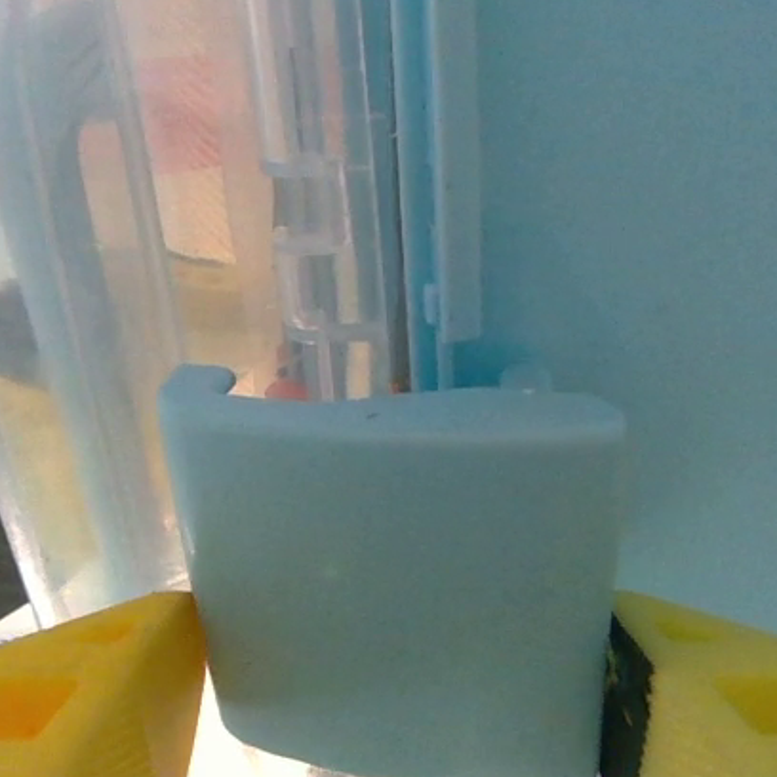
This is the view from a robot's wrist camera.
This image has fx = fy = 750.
If the latch seen at 398,536 were nudged slightly to the right from the camera's view, would the latch seen at 398,536 and the lid seen at 141,174 end up closer together or further apart?
[A] closer together
[B] further apart
[B] further apart
If this photo were turned upside down, which would then appear higher in it: the latch seen at 398,536 or the lid seen at 141,174?
[A] the lid
[B] the latch
[B] the latch
If sunlight bounced off a mirror at the lid seen at 141,174 and landed on the latch seen at 398,536, which way in the frame would the reflected light travel, left or right?
[A] right
[B] left
[A] right
